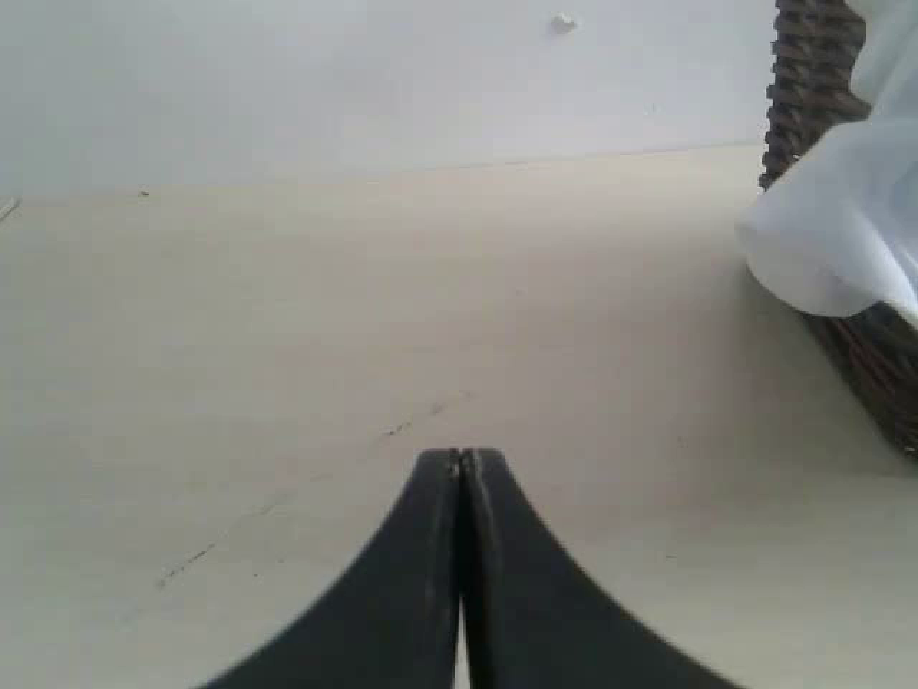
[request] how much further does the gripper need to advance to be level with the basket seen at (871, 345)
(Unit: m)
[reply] roughly 0.235 m
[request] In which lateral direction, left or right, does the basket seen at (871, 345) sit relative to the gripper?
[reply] right
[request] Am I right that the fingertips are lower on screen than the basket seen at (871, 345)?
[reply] yes
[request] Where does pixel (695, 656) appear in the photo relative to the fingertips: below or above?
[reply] below
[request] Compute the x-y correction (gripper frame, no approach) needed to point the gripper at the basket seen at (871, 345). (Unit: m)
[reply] 0.210 m to the right; 0.071 m down
